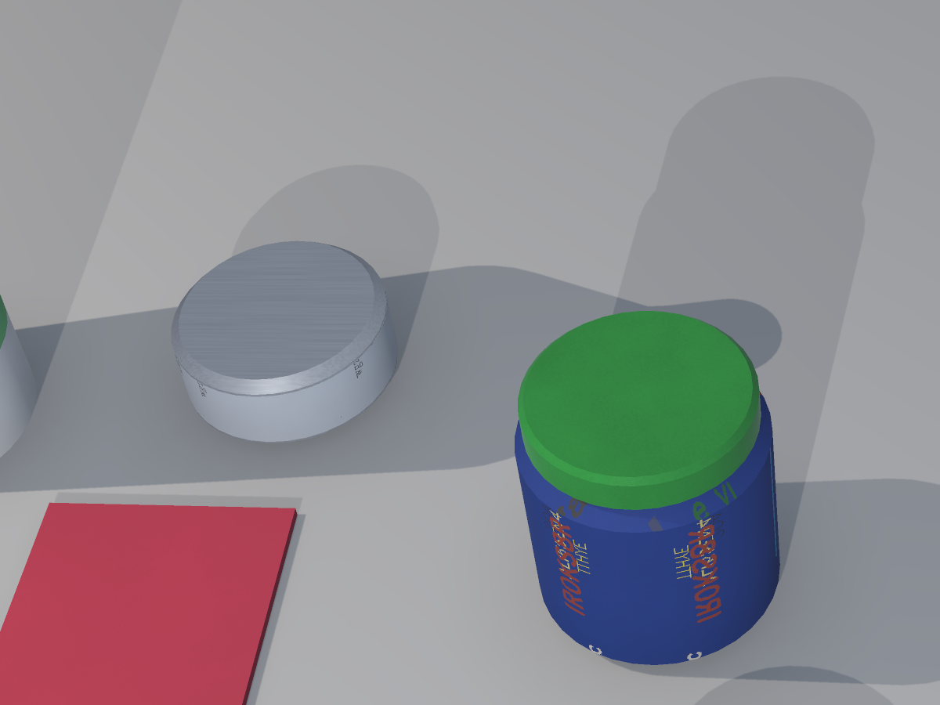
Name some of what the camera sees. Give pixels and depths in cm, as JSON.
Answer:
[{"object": "jar", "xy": [649, 486], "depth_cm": 62.1}]

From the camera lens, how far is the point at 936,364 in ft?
2.51

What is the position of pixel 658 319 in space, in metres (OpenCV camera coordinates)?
(0.062, -0.011, 0.667)

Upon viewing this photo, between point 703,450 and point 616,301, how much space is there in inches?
7.73

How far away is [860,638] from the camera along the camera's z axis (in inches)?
26.84

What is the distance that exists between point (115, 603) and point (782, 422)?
0.25 meters

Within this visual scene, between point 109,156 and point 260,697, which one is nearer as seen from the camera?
point 260,697

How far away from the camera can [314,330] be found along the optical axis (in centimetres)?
77.5

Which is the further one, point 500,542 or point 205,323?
point 205,323

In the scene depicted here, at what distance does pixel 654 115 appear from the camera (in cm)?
89.3

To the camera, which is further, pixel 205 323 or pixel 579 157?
pixel 579 157

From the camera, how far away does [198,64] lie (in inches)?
38.17

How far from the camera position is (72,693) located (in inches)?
27.86

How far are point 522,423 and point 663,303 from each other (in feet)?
0.59

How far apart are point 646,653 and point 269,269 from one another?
23.1cm

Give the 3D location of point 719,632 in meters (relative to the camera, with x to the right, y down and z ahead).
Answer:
(0.082, 0.092, 0.673)

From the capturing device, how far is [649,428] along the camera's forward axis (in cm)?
63.4

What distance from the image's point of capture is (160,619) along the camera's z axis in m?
0.73
